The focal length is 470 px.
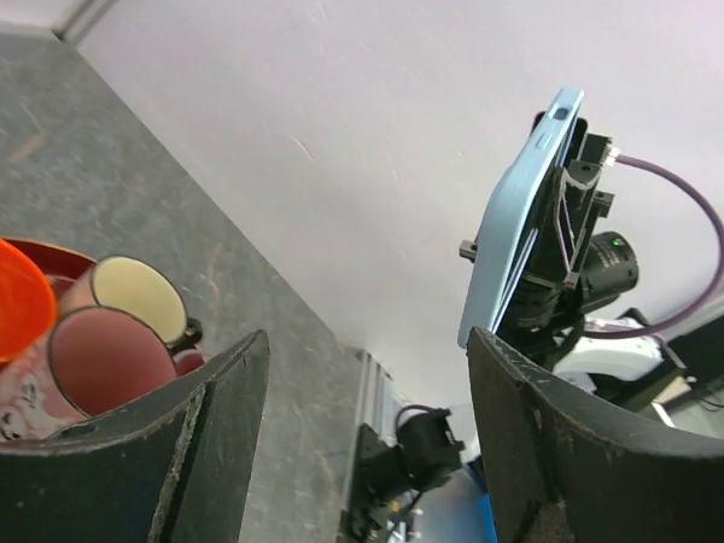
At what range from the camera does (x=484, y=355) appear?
0.124 meters

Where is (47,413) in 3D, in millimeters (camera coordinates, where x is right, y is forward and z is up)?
(-172, 259, -78)

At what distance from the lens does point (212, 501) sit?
97 millimetres

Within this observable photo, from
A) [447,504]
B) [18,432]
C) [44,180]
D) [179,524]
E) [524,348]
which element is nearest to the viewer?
[179,524]

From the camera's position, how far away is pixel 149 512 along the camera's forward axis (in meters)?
0.070

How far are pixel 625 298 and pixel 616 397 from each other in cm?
34.9

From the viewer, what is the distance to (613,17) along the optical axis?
2.252ft

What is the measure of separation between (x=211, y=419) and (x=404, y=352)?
0.857 metres

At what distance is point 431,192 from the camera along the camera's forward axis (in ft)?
2.660

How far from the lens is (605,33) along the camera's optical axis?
2.282 ft

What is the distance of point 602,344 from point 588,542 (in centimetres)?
48.2

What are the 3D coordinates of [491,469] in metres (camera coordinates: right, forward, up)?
(0.033, 0.117, -0.050)

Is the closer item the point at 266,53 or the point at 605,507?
the point at 605,507

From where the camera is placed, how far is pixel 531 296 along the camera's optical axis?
352mm

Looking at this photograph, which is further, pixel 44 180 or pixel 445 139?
pixel 445 139

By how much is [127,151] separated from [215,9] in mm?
262

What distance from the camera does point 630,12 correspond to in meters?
0.682

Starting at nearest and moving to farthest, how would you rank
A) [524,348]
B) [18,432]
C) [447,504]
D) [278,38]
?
1. [18,432]
2. [524,348]
3. [278,38]
4. [447,504]

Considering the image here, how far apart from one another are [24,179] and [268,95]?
1.284 feet

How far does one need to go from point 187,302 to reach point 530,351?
0.402 m

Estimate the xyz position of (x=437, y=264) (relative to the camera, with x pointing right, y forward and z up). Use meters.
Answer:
(0.137, 0.860, 0.012)

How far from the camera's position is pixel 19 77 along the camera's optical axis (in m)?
0.577
